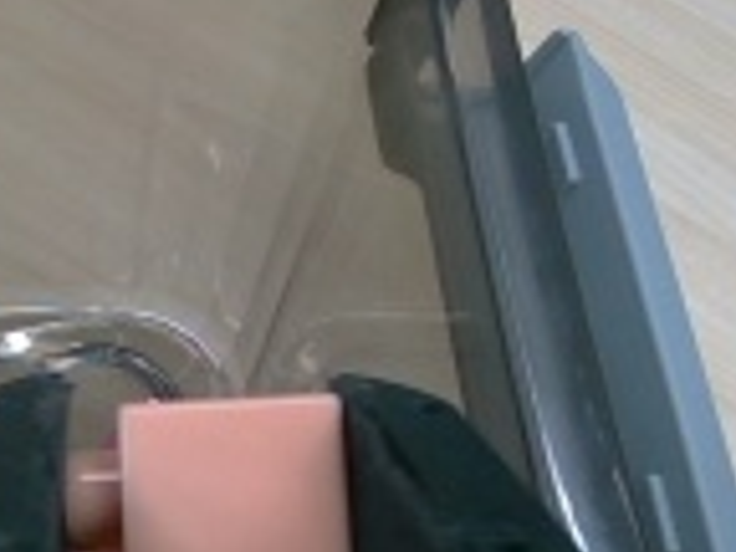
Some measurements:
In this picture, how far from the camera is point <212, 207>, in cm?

24 cm

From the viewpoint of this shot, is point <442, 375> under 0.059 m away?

nope

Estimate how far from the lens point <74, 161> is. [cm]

23 cm

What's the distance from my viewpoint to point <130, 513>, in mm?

90 mm

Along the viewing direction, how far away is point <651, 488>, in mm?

144 mm

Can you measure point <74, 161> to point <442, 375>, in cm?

12 cm

